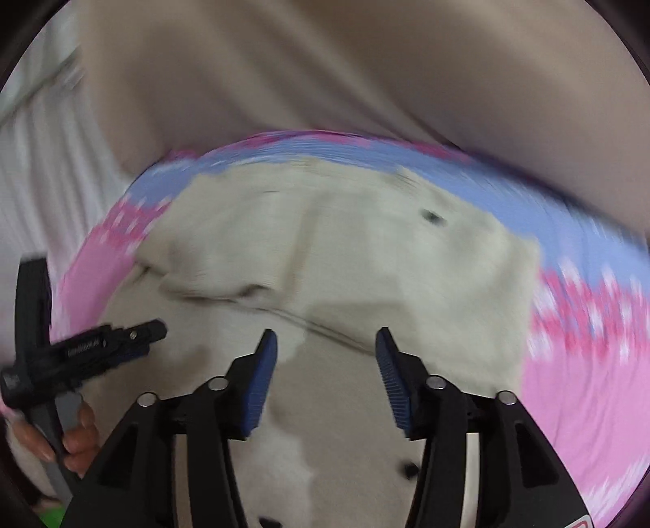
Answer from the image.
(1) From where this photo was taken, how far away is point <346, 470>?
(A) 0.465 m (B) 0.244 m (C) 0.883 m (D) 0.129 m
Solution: (D)
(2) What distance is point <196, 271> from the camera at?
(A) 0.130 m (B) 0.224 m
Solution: (B)
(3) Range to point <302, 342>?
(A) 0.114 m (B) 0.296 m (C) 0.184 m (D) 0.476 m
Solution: (C)
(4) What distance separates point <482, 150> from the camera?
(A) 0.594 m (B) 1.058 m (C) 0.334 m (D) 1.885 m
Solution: (C)
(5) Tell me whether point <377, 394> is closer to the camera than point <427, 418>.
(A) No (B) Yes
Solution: (A)
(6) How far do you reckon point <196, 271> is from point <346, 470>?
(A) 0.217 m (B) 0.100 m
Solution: (A)
